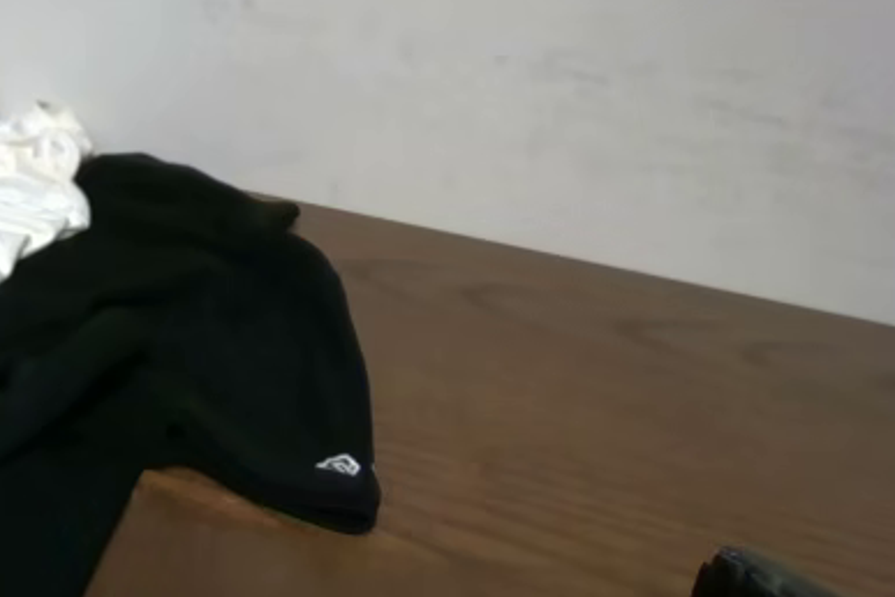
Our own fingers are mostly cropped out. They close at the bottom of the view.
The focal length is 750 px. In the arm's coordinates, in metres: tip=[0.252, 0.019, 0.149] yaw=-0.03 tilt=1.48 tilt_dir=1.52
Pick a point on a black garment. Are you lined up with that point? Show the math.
Black garment: pixel (176, 348)
Spot straight below the gripper: below the image
Gap right in the image ≈ -0.058 m
Gap up in the image ≈ 0.256 m
Image right, in the arm's axes = (cos(yaw), sin(yaw)) = (cos(-0.03), sin(-0.03)) = (1.000, -0.030)
Image up, in the arm's axes = (-sin(yaw), cos(yaw)) = (0.030, 1.000)
Move = gap right × image right + gap up × image up = -0.058 × (1.000, -0.030) + 0.256 × (0.030, 1.000) = (-0.050, 0.258) m
New position = tip + move = (0.252, 0.019) + (-0.050, 0.258) = (0.202, 0.277) m
Distance to move = √((-0.050)² + 0.258²) = 0.263 m
Lined up (within 0.02 m)? 0.263 ≥ 0.02, so no
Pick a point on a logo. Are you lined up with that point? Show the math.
Logo: pixel (338, 466)
Spot straight below the gripper: below the image
Gap right in the image ≈ 0.028 m
Gap up in the image ≈ 0.193 m
Image right, in the arm's axes = (cos(yaw), sin(yaw)) = (cos(-0.03), sin(-0.03)) = (1.000, -0.030)
Image up, in the arm's axes = (-sin(yaw), cos(yaw)) = (0.030, 1.000)
Move = gap right × image right + gap up × image up = 0.028 × (1.000, -0.030) + 0.193 × (0.030, 1.000) = (0.034, 0.192) m
New position = tip + move = (0.252, 0.019) + (0.034, 0.192) = (0.286, 0.211) m
Distance to move = √(0.034² + 0.192²) = 0.195 m
Lined up (within 0.02 m)? 0.195 ≥ 0.02, so no
